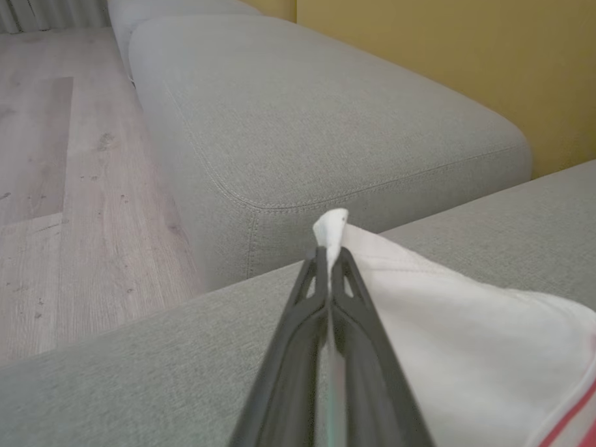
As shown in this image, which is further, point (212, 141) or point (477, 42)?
point (477, 42)

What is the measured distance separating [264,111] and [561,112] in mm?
508

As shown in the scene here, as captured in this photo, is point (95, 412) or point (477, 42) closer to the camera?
point (95, 412)

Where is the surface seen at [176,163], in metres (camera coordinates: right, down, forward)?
(-0.186, -0.091, 0.509)

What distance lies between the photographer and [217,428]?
0.474ft

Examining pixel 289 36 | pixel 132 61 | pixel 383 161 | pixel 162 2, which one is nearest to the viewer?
pixel 383 161

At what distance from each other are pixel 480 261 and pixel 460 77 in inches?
23.46

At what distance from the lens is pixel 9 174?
985 mm

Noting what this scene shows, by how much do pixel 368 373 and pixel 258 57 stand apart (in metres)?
0.706

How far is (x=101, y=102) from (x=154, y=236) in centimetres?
97.3

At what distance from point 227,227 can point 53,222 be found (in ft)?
2.290

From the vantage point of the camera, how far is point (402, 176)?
1.296ft

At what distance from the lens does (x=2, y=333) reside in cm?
59.2

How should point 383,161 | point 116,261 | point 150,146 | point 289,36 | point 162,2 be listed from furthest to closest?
point 162,2 → point 150,146 → point 289,36 → point 116,261 → point 383,161

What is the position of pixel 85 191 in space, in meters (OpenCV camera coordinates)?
(-0.587, -0.089, 0.926)

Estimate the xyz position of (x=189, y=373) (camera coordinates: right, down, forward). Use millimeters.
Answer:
(-57, 79, 169)

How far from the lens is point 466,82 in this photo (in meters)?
0.653

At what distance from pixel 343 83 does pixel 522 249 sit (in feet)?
1.400

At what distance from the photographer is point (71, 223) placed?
82.3cm

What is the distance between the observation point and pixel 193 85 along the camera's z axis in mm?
571

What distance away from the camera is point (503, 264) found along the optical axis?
219 mm

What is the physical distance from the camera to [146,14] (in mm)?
1162

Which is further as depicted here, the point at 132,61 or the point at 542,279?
the point at 132,61
